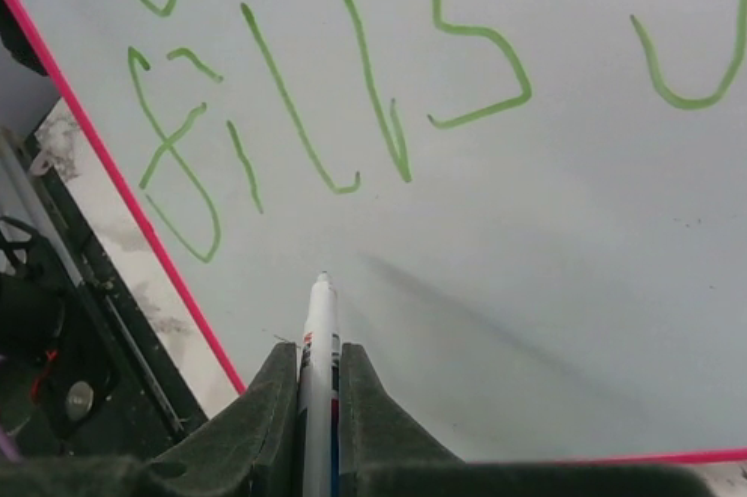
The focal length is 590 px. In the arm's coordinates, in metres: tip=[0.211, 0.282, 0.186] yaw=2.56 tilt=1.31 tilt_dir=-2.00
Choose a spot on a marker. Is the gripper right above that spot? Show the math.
Marker: at (317, 315)
Where the gripper would land: (481, 427)
Offset right in the picture ≈ -0.006 m
Offset up in the picture ≈ 0.015 m
Picture right, in the arm's axes = (cos(yaw), sin(yaw)) = (cos(2.56), sin(2.56)) = (-0.836, 0.549)
Picture up, in the arm's axes = (-sin(yaw), cos(yaw)) = (-0.549, -0.836)
Move = offset right × picture right + offset up × picture up = -0.006 × (-0.836, 0.549) + 0.015 × (-0.549, -0.836) = (-0.003, -0.016) m
New position = tip + move = (0.211, 0.282) + (-0.003, -0.016) = (0.208, 0.266) m
Distance to move = √((-0.003)² + (-0.016)²) = 0.016 m
Lined up (within 0.02 m)? 0.016 < 0.02, so yes
